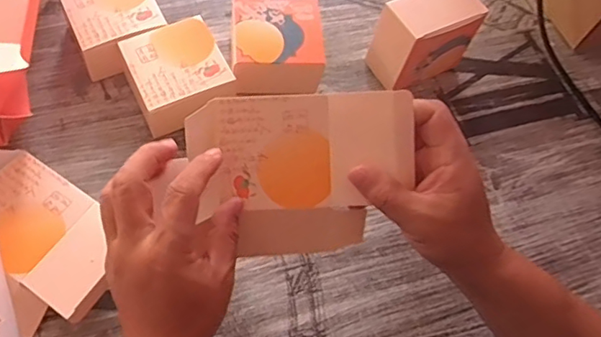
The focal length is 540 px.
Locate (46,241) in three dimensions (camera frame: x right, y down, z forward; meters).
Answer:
(-0.204, 0.059, 0.416)

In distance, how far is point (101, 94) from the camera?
1.714ft

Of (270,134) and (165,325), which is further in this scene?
(270,134)

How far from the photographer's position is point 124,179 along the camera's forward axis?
344 millimetres

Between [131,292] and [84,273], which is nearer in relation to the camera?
[131,292]

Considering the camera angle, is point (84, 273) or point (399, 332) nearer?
point (84, 273)

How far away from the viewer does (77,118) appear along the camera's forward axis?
1.665 feet

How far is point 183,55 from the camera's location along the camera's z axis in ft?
1.607

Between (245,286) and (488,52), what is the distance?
1.240 feet

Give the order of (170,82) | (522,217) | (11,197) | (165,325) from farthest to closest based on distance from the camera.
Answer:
(522,217), (170,82), (11,197), (165,325)

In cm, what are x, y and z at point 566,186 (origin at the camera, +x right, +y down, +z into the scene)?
(25.5, 1.7, 55.0)

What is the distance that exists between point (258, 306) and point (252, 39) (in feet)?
0.807

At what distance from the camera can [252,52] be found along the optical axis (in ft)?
1.654

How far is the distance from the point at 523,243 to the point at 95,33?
0.444m

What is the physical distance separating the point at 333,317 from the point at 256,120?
0.593 feet

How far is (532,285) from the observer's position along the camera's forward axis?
399mm

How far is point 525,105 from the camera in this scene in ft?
1.920

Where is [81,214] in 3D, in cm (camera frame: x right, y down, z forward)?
(-18.2, 3.8, 43.3)

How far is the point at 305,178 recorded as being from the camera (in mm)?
408

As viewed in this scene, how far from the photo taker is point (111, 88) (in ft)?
1.728

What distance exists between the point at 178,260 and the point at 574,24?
0.521 m

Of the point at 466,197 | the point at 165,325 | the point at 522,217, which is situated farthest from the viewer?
the point at 522,217

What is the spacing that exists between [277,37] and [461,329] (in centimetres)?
30.7
